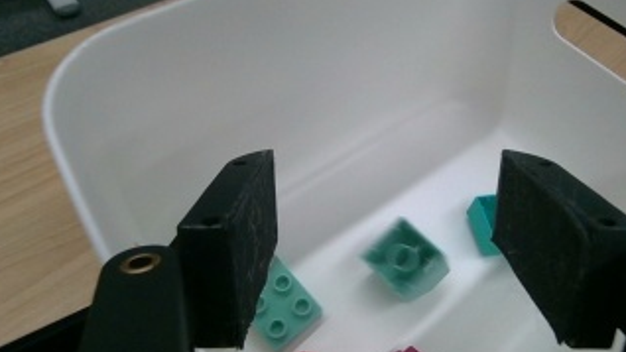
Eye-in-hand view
0.9 inches of clearance, enough for the teal block seen at (406, 260)? Return a boolean.
False
Range to the white bin seen at (375, 59)? Round it. Don't use digits.
Ten inches
How far back from the lens is the teal block seen at (406, 260)? Round it. Don't use digits.
Nine inches
